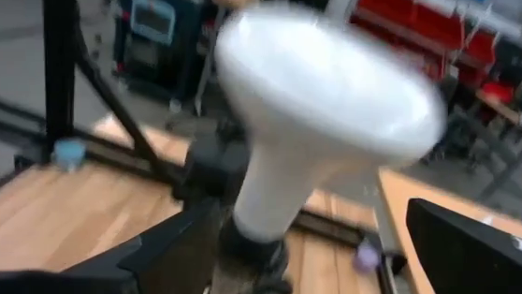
end effector tip to the lightbulb at x=322, y=97 distance: 3.9 centimetres.
